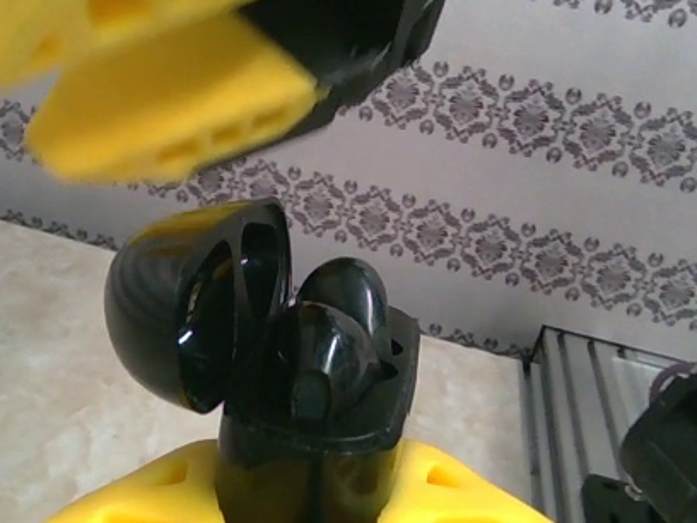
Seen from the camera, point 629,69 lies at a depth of 58.9 centimeters.
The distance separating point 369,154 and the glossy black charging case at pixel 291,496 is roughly 60.7 centimeters.
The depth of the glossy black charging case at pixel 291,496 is 7.1 centimeters.
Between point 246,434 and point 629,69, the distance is 60.5 centimeters.
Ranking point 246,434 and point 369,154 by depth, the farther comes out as point 369,154.
